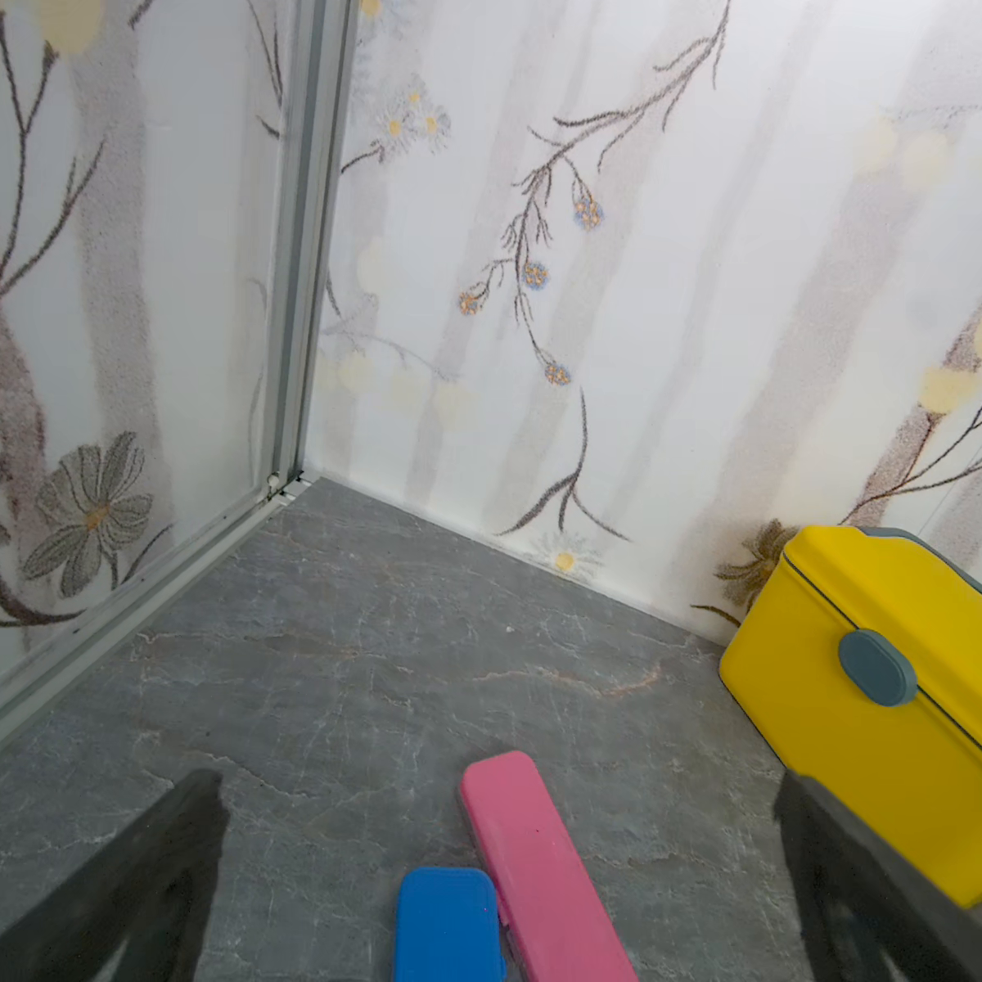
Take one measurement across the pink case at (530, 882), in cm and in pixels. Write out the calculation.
Actual span: about 4.9 cm
Edges: (498, 898), (580, 860)
Span in pixels = sqrt((580 - 498)^2 + (898 - 860)^2) = 90 px
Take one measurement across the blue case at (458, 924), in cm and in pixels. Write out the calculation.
Actual span: about 4.8 cm
Edges: (397, 924), (497, 924)
Span in pixels = 497 - 397 = 100 px
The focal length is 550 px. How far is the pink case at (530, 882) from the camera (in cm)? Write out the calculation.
Distance = focal length * actual span / span in pixels = 550 * 4.9 / 90 = 29.9 cm
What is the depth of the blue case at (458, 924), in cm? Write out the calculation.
Distance = focal length * actual span / span in pixels = 550 * 4.8 / 100 = 26.4 cm
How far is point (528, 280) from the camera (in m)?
0.470
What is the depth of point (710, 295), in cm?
44.8
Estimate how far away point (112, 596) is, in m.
0.368
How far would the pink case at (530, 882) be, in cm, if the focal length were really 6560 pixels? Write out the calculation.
Distance = focal length * actual span / span in pixels = 6560 * 4.9 / 90 = 357.2 cm
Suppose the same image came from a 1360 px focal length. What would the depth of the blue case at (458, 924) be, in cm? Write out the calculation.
Distance = focal length * actual span / span in pixels = 1360 * 4.8 / 100 = 65.3 cm
